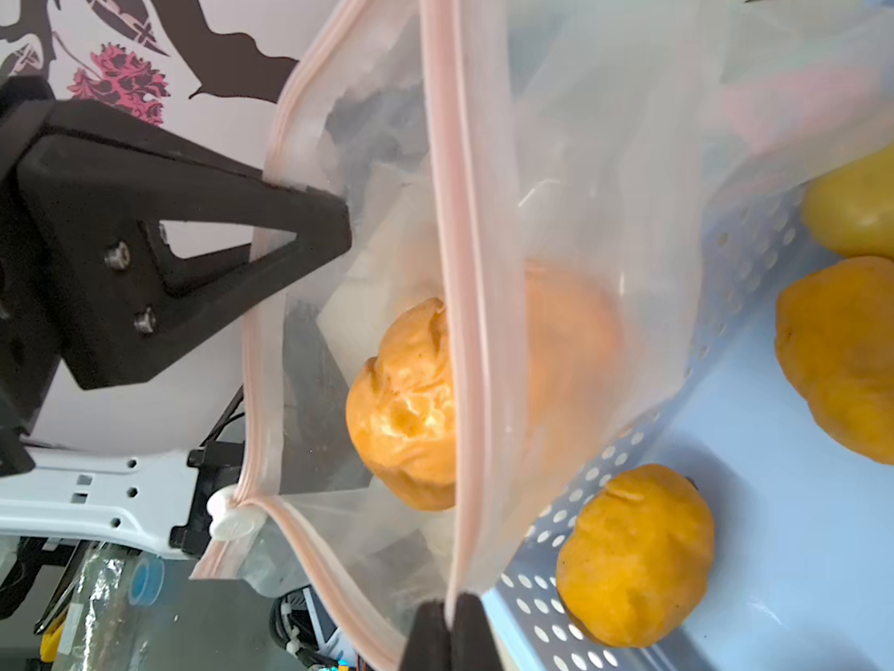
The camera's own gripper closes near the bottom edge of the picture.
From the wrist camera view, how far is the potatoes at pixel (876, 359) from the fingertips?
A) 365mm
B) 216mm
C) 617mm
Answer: B
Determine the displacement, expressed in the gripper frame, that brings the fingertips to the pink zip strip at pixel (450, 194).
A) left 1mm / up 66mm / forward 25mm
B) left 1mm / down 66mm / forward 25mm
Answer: A
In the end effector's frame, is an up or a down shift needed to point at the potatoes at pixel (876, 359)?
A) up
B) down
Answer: B
